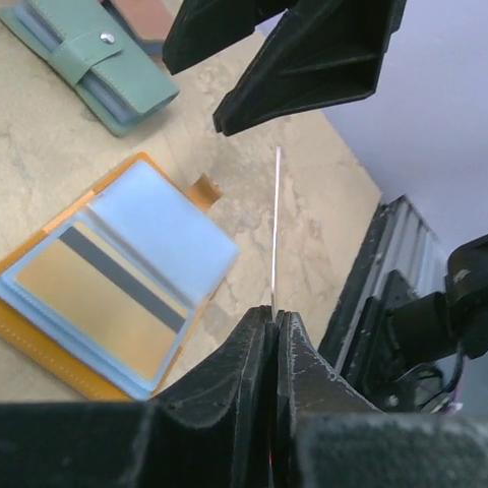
### Please report the distance between the lens and the gold card. In cm, please.
23cm

### Could you estimate how far the card holder @ (68, 29) is from the camera, in cm?
28cm

### How long is the gold card at its longest point, in cm?
9cm

